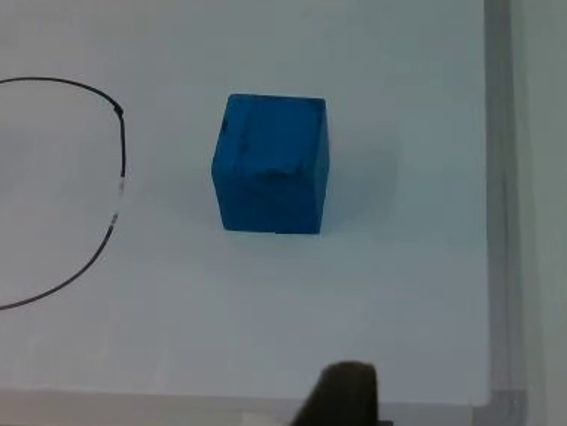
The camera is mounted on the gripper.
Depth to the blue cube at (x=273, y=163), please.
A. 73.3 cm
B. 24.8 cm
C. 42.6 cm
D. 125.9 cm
C. 42.6 cm
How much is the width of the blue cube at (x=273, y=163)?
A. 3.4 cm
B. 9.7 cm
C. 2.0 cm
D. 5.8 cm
D. 5.8 cm
